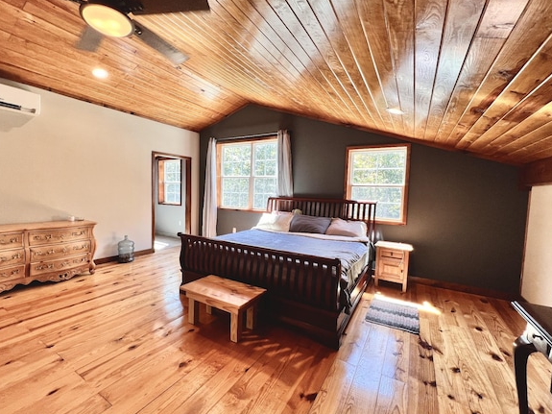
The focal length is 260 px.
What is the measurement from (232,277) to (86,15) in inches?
97.1

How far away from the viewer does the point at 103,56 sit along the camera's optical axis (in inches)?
122

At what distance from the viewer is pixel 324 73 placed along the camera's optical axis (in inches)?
83.8

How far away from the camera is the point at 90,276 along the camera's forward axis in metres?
3.69

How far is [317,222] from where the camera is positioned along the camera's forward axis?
4094 mm

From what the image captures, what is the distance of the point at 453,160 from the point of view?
12.3 feet

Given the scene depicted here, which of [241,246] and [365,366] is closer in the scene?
[365,366]

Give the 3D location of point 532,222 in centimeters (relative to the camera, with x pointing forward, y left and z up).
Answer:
(332, -315, -19)

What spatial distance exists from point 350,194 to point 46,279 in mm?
4569

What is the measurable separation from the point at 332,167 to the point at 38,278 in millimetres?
4516

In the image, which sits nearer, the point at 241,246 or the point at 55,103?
the point at 241,246

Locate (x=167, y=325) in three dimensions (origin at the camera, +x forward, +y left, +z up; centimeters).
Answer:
(248, 107, -116)

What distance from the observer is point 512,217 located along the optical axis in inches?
138

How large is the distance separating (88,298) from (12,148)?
221 centimetres

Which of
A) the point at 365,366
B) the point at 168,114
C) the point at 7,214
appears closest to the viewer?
the point at 365,366

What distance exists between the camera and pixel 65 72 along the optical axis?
10.7 ft

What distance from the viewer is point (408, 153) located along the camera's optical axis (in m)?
3.96

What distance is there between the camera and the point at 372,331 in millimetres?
2583

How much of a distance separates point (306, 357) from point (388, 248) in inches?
85.9

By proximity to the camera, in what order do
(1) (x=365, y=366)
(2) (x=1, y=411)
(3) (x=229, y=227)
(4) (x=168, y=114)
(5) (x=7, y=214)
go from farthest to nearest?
(3) (x=229, y=227) > (4) (x=168, y=114) > (5) (x=7, y=214) > (1) (x=365, y=366) > (2) (x=1, y=411)

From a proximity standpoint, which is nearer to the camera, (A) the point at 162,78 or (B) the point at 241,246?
(B) the point at 241,246

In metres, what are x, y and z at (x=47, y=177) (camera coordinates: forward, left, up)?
(3.56, 3.26, 0.42)

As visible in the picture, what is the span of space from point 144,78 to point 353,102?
2979 mm
